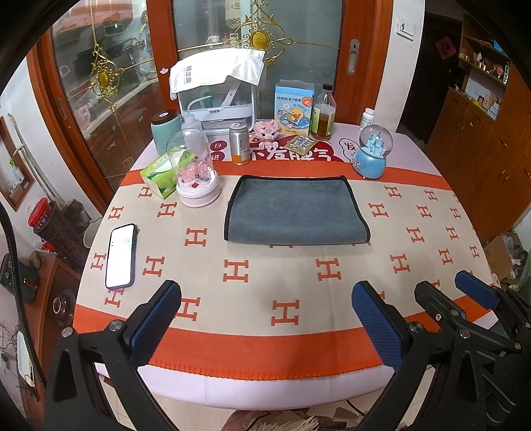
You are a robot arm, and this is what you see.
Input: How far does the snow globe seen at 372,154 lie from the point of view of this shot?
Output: 47.6 cm
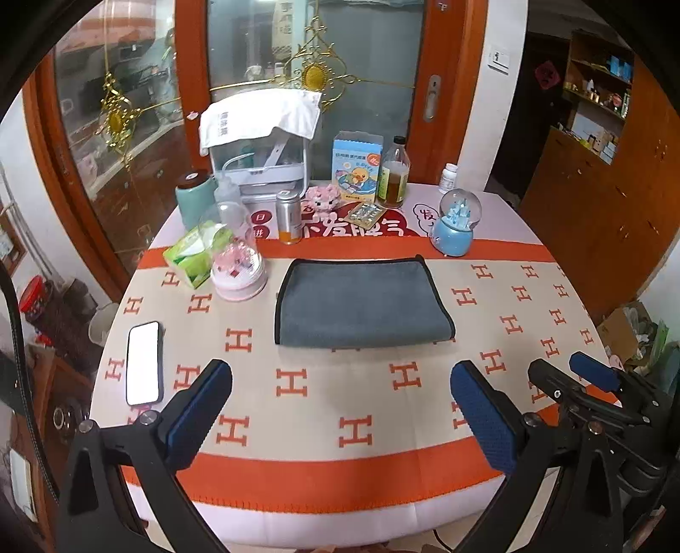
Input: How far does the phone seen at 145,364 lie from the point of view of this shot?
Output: 34.6 cm
